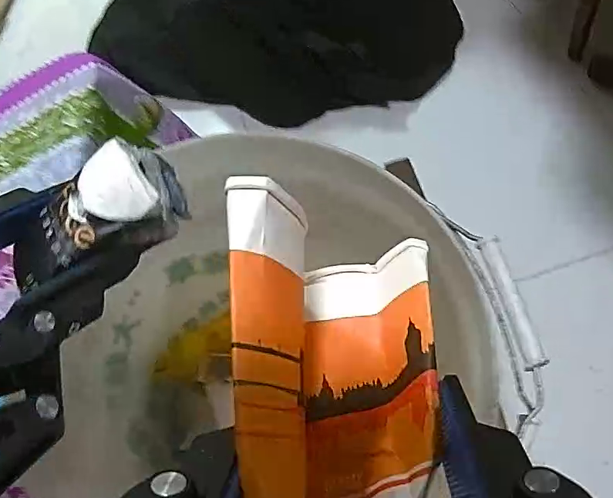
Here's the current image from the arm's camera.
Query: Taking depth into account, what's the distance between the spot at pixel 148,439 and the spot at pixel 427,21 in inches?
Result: 39.7 inches
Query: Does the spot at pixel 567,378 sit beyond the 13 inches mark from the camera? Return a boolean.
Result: True
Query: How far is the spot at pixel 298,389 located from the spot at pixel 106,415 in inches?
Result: 9.2 inches
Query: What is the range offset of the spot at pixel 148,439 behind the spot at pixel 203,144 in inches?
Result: 2.9 inches
